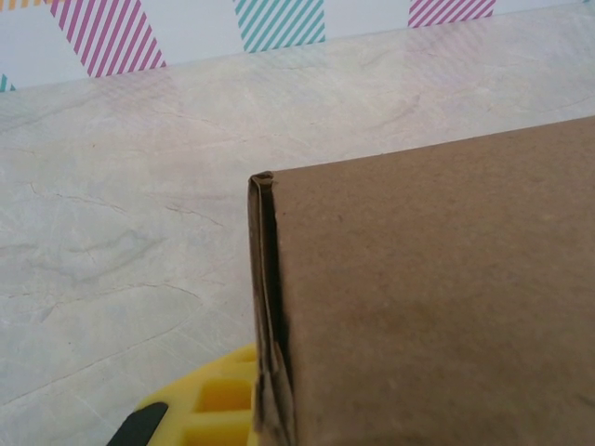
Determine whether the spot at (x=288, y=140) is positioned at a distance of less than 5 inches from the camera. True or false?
False.
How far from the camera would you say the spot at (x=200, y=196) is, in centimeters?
Approx. 27.6 centimeters.
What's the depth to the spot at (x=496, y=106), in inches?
Approx. 11.7 inches.
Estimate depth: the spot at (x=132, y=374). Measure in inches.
Approx. 7.9 inches.
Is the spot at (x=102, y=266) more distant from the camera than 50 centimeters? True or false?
False.
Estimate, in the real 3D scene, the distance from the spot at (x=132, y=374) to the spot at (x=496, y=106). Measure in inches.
Approx. 12.9 inches.
